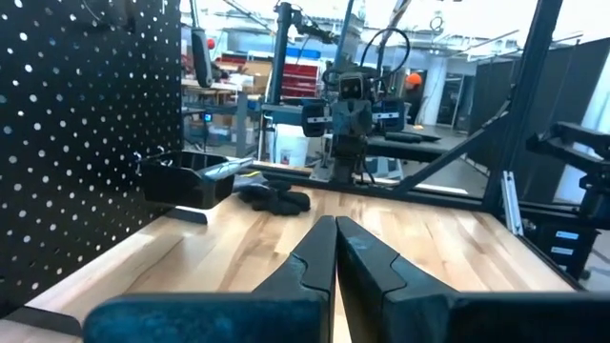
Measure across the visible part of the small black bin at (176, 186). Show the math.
Real size ≈ 12.0 cm
Opposite edges: (141, 174), (232, 184)
Apparent size = √((232 - 141)² + (184 - 174)²) = 92 px
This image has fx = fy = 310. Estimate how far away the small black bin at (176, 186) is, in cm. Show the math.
Distance = focal length · real size / apparent size = 310 · 12.0 / 92 = 40.4 cm
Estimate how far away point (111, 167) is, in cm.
37.3
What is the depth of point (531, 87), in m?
0.639
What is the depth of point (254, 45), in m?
4.284
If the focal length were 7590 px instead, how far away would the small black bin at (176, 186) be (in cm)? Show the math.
Distance = focal length · real size / apparent size = 7590 · 12.0 / 92 = 990.0 cm
